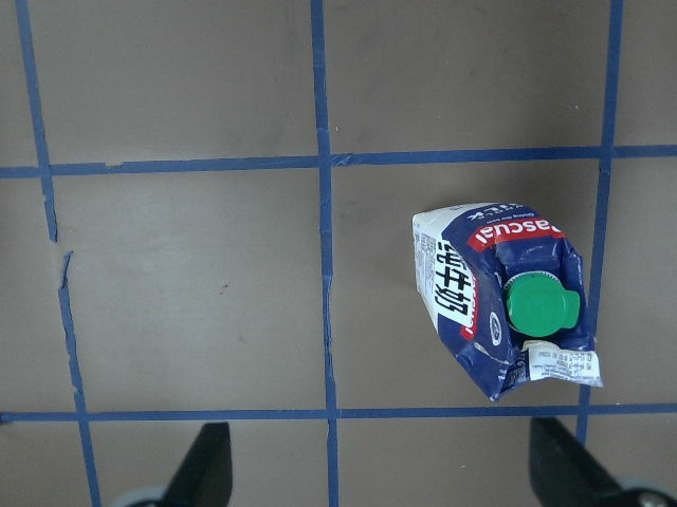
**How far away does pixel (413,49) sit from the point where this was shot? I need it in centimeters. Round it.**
I'd estimate 40cm.

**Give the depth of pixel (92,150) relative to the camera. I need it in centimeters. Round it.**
Its depth is about 42cm.

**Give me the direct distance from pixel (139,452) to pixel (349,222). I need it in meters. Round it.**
About 0.31m, straight-line.

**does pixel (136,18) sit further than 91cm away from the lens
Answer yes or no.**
No

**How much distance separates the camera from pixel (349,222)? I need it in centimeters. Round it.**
43cm or so.

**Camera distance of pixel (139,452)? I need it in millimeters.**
Pixel (139,452) sits about 488mm away.

